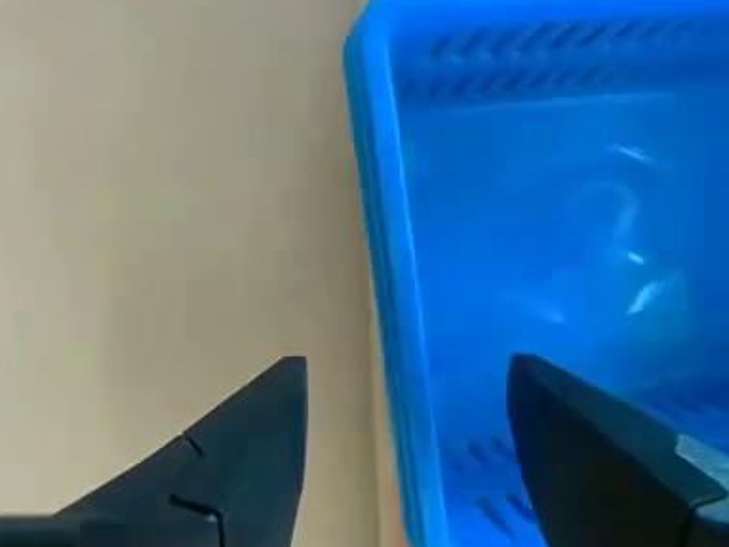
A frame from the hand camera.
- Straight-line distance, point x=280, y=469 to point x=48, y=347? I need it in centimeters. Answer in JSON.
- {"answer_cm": 15.5}
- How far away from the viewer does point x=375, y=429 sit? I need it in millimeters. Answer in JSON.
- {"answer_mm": 231}
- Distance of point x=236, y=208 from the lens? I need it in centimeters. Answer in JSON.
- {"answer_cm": 21.6}
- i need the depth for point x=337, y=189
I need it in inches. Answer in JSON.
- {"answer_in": 8.8}
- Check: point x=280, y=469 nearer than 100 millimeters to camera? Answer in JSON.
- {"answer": true}
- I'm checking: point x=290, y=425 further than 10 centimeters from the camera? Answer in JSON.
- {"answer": false}
